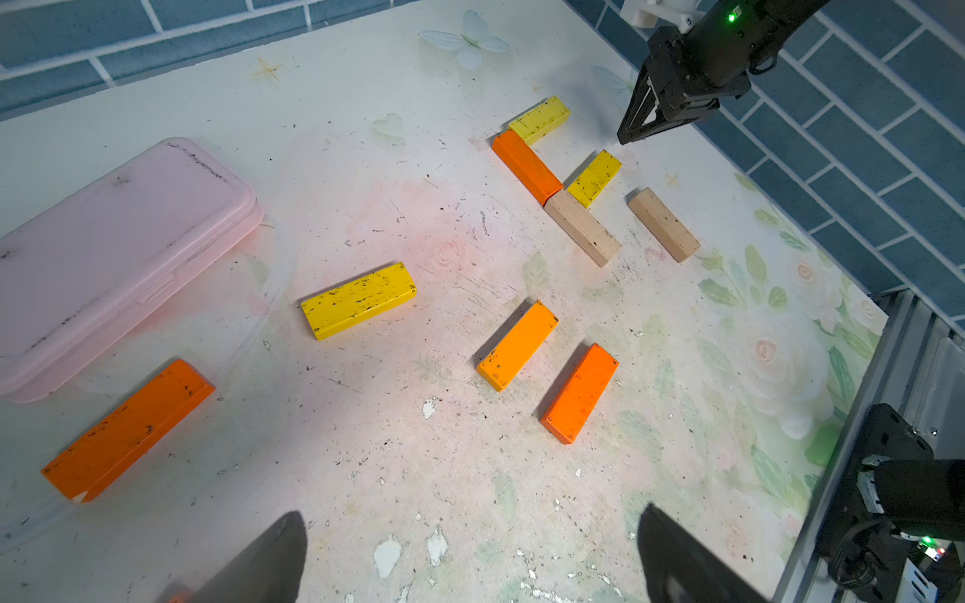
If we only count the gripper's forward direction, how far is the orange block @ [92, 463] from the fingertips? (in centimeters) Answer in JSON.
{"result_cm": 8.6}
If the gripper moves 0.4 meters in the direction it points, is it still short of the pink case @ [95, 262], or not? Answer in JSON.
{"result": false}
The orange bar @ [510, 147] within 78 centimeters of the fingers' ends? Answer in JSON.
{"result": true}
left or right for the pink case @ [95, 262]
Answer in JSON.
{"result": "left"}
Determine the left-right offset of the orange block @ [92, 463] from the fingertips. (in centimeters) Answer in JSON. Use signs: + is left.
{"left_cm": 23.5}
